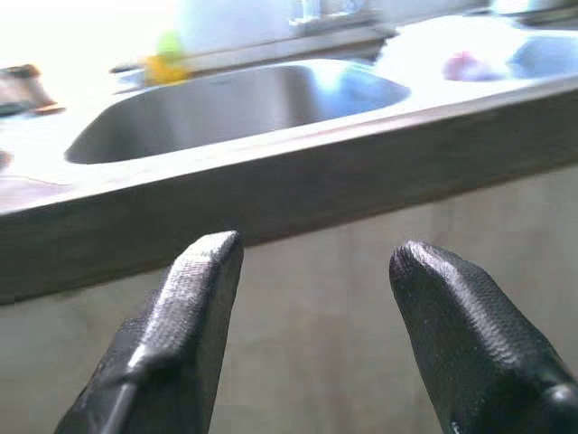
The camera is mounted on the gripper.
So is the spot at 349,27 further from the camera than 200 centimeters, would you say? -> nope
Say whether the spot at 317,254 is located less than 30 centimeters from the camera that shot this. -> nope
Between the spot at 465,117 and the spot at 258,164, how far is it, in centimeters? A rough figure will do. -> About 19 centimeters, straight-line.
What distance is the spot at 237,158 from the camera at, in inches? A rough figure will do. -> Depth: 12 inches.
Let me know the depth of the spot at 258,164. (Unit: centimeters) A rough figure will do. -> Around 31 centimeters.
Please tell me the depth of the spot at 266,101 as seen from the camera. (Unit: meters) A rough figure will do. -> Depth: 0.79 meters.
